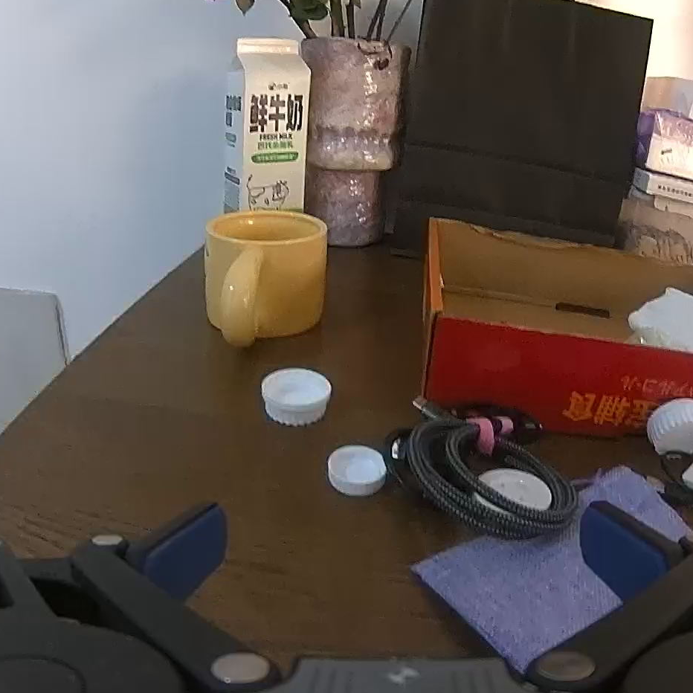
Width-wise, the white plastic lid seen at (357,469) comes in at 1.2 inches.
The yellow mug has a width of 3.6 inches.
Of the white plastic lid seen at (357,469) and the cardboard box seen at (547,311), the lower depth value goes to the white plastic lid.
